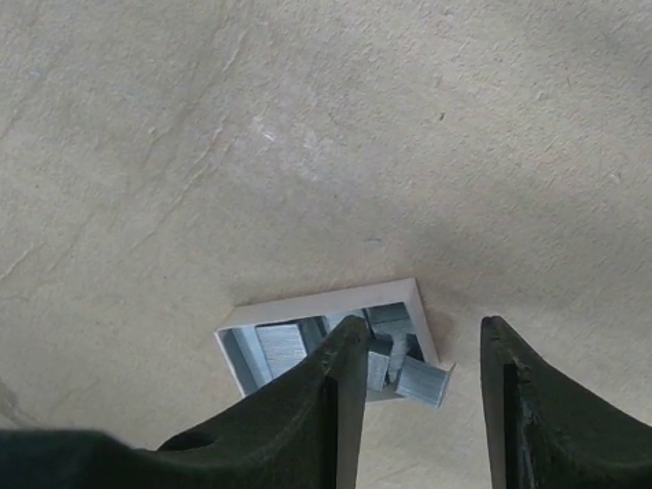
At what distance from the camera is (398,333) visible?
0.156 m

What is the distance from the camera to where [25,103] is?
0.169 meters

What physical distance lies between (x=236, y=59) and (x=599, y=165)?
0.293ft

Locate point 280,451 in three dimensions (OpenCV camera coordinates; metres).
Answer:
(-0.005, 0.023, 0.069)

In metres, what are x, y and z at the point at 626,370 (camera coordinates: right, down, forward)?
(0.082, 0.035, 0.152)

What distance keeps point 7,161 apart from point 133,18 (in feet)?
0.188

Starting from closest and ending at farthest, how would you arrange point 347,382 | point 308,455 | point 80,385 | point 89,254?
1. point 308,455
2. point 347,382
3. point 89,254
4. point 80,385

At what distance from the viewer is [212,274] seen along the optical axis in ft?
0.574

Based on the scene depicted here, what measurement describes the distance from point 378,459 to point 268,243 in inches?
3.10

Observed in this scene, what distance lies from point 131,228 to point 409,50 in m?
0.092

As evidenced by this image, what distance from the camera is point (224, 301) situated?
178 mm

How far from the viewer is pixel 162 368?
195 millimetres

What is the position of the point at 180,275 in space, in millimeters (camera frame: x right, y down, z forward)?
(-40, 9, 178)

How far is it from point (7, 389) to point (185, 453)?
17.3cm

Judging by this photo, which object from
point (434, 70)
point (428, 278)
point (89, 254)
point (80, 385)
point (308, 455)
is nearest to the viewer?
point (308, 455)

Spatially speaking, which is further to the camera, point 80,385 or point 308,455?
point 80,385

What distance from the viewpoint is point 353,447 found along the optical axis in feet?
0.390

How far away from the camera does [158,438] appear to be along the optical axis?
0.208m

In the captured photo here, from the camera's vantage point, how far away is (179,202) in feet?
0.552

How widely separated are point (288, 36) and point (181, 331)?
0.304 ft

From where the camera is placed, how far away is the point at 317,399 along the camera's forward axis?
93mm

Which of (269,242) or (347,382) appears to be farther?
(269,242)

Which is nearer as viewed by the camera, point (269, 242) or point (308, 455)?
point (308, 455)
